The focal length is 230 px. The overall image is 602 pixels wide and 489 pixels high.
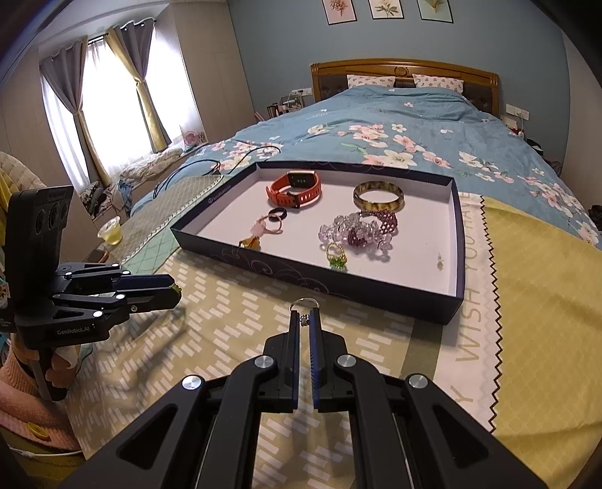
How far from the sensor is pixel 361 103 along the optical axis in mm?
1272

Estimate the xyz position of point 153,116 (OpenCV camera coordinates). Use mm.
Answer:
(-1576, -1522, 1709)

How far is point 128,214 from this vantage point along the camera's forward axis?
1.609 meters

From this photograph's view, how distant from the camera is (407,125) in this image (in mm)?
748

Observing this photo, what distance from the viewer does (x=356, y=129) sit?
25.78 inches

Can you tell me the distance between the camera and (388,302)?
151 mm

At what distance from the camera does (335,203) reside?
0.890 ft

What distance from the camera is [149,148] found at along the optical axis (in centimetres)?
191.4

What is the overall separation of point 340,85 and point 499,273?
230.5 cm

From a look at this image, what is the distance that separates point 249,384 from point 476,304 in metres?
0.173

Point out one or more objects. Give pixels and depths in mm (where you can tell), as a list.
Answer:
- dark blue tray (338, 286): 166 mm
- cup (110, 232): 311 mm
- silver ring (304, 302)

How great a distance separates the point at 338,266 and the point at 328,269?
0.041 metres

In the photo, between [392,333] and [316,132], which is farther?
[316,132]

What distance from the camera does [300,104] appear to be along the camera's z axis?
7.031 feet

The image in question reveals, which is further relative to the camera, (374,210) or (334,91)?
(334,91)

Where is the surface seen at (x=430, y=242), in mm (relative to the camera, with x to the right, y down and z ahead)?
(124, -17, 199)

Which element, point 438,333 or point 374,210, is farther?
point 374,210

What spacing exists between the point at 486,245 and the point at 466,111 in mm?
1640
